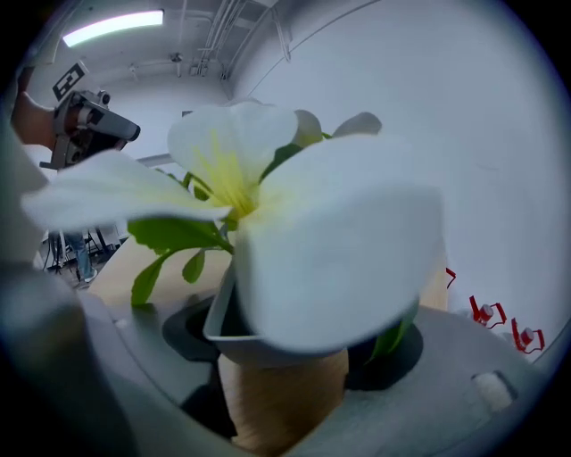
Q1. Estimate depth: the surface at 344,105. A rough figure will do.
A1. 60 centimeters

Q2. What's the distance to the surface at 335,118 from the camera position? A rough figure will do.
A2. 68 centimeters

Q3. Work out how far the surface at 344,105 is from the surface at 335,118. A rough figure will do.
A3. 10 centimeters

